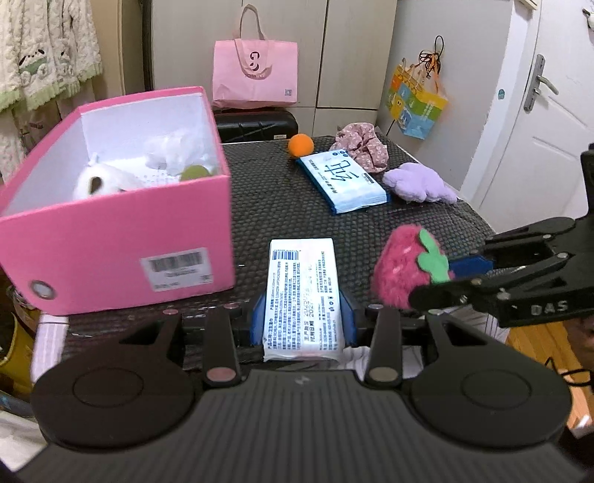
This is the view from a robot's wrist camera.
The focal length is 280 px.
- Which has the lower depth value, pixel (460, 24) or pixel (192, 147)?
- pixel (192, 147)
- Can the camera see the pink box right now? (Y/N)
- Y
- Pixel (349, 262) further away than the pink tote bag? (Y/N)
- N
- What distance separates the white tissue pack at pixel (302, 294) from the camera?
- 14.7 centimeters
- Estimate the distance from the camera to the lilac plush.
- 35.7 centimeters
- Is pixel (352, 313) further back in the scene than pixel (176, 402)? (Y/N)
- Y
